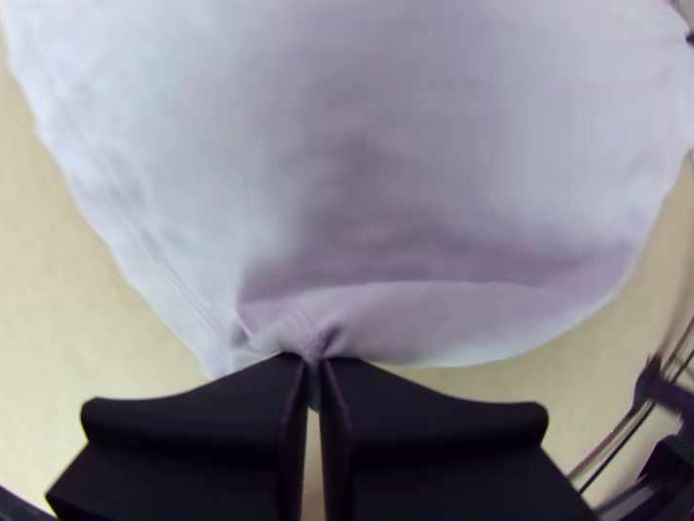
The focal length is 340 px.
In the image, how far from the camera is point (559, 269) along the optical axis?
6.19 inches

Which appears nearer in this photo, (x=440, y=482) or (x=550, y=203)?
(x=440, y=482)

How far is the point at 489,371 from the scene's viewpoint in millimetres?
162

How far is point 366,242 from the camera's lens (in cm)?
13.9

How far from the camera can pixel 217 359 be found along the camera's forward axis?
133 mm

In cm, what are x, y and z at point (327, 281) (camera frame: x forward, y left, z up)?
(13.8, 0.8, -0.9)

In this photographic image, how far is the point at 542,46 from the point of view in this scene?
0.144 m

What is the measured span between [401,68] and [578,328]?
182mm

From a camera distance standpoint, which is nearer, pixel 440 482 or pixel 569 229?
pixel 440 482

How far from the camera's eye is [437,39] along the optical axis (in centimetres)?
13.5

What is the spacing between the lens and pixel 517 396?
16.9 centimetres

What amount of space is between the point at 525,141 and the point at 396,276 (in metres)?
0.100

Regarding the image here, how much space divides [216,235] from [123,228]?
0.044 m

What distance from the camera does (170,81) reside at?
0.115 metres

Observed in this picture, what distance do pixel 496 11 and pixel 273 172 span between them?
0.161 m

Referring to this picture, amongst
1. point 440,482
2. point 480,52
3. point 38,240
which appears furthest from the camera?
point 480,52

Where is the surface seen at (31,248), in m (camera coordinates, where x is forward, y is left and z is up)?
(0.111, 0.158, 0.007)

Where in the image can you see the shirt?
(451, 318)
